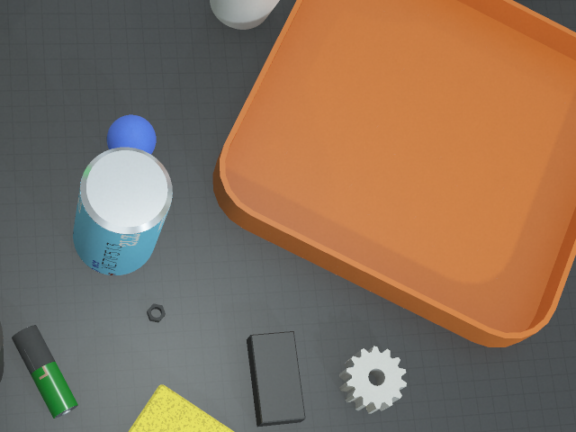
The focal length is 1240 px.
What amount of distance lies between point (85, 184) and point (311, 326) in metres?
0.237

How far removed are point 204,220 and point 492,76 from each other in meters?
0.300

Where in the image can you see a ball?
(131, 134)

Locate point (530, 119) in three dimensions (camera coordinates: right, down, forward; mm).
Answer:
(217, -87, 1106)

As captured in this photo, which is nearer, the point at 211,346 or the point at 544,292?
the point at 211,346

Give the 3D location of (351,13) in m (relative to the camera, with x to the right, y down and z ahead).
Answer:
(0.057, -0.180, 1.101)

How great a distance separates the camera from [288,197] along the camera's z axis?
3.395 ft

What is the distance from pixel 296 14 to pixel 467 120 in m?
0.177

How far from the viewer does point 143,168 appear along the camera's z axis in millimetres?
890

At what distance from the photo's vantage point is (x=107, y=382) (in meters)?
0.959

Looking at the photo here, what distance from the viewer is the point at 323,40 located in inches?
42.79

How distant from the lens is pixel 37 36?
1035 mm

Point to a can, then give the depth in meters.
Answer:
[121, 210], 0.877 meters

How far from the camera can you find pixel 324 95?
107.1 centimetres

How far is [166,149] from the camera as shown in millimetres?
1028

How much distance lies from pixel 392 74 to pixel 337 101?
0.059 m

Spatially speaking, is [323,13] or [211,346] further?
[323,13]

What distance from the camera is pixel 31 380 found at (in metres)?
0.948

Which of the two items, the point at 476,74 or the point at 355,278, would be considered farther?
the point at 476,74
